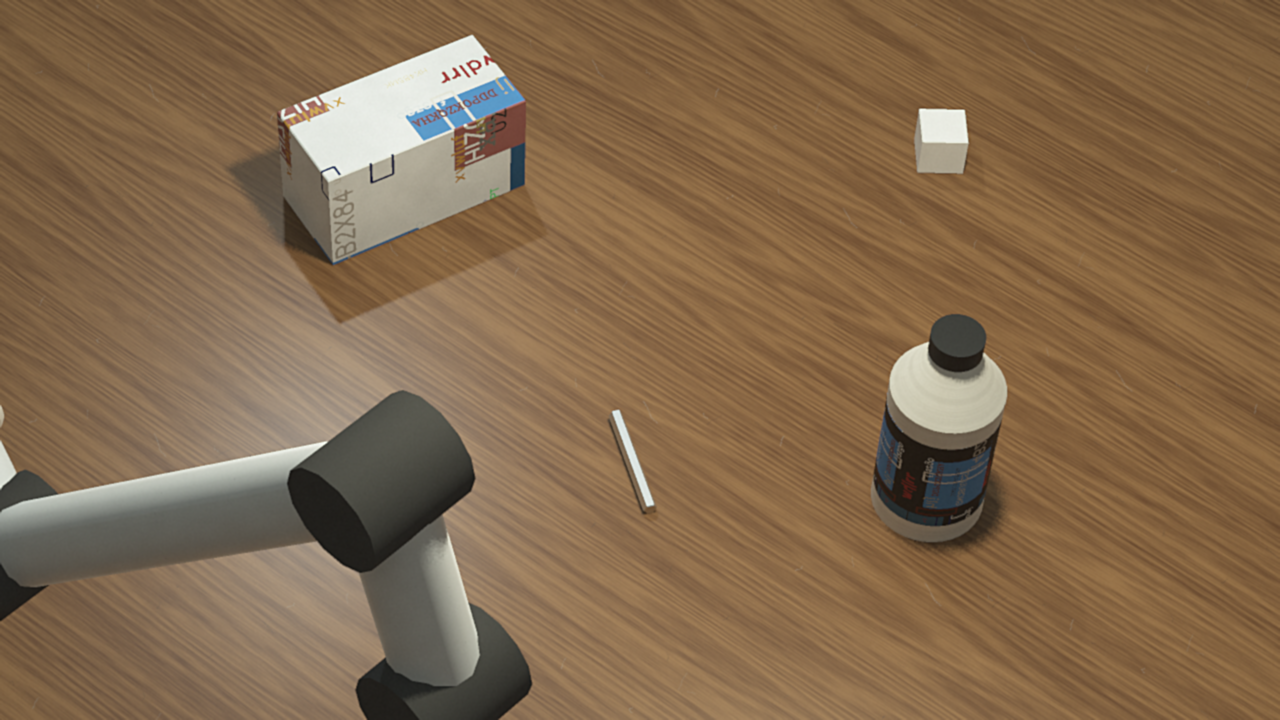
Q: What is the direct line distance between the cube at column 941, row 141 and point column 353, row 85? A rough figure will do.
A: 0.4 metres
Q: Find the distance between point column 419, row 631 and the bottle at column 939, row 433. A rough figure will do.
A: 0.4 metres
Q: Tell me how far it is between point column 372, row 630 and the box at column 402, row 148. A rough figure will do.
A: 0.3 metres
